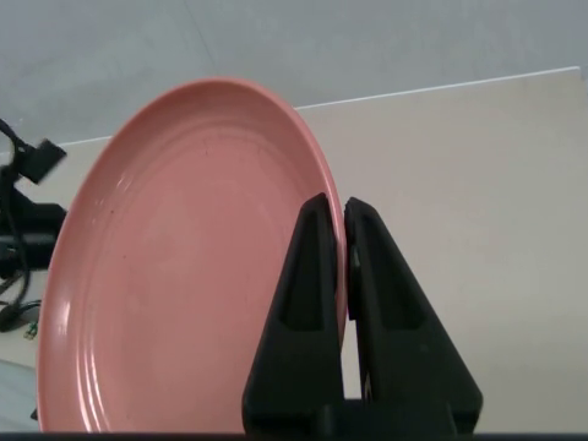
In this image, the depth of the plate at pixel 190,257 is roughly 163 millimeters.
Of pixel 82,306 and pixel 331,223, the one farther from the camera is pixel 82,306.
In this image, the depth of pixel 22,18 is roughly 880 millimeters.
The distance from the camera to pixel 292,390 is 65 millimeters.
Pixel 578,45 and pixel 507,370 differ in depth, and the closer of them is pixel 507,370.
